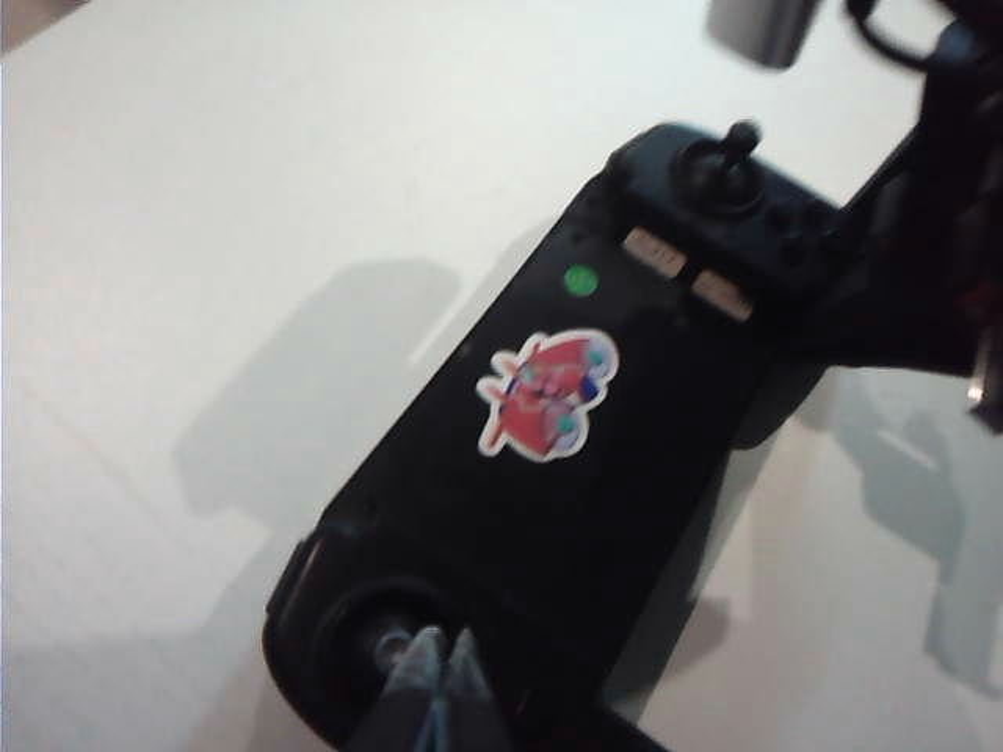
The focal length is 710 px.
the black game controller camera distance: 18.6 cm
